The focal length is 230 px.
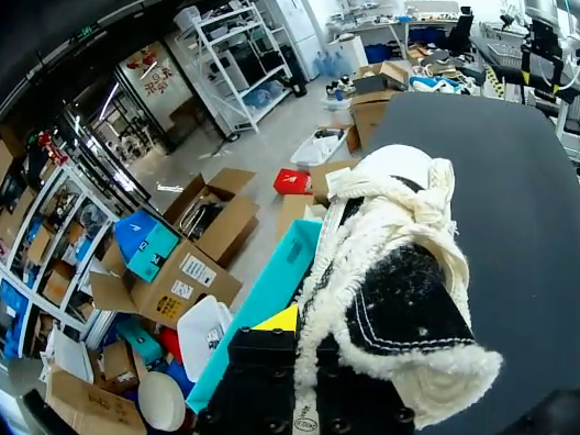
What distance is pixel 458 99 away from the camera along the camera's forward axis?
63.0cm

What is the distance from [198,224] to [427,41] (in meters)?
4.47

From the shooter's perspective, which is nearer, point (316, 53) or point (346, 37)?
point (346, 37)

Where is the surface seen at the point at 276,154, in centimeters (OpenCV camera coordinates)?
(-15.0, -66.8, 239.4)

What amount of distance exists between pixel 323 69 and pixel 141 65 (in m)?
2.98

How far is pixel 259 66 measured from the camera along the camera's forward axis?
109.16 inches

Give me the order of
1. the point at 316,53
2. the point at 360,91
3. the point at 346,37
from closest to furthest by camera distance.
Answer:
the point at 360,91
the point at 346,37
the point at 316,53

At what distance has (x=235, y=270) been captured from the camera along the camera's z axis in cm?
159.2

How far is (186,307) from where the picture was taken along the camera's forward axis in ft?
3.82

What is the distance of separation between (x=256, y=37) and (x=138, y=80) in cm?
198.9

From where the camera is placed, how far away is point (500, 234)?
31.7cm

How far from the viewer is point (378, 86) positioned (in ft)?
4.35

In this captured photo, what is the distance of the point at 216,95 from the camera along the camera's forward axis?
2868mm

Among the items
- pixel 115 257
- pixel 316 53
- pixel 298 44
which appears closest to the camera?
pixel 115 257

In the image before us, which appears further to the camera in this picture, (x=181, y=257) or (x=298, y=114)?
(x=298, y=114)

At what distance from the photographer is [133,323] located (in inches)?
44.42

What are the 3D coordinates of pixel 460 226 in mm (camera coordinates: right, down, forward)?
(340, 17, 373)

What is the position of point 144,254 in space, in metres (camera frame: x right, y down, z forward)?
(-0.719, 0.175, 0.971)

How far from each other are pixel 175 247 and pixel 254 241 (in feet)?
2.25

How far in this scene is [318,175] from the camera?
4.044ft

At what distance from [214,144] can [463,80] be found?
10.761 ft

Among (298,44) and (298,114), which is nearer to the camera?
(298,114)

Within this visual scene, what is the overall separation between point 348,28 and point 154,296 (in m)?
4.91
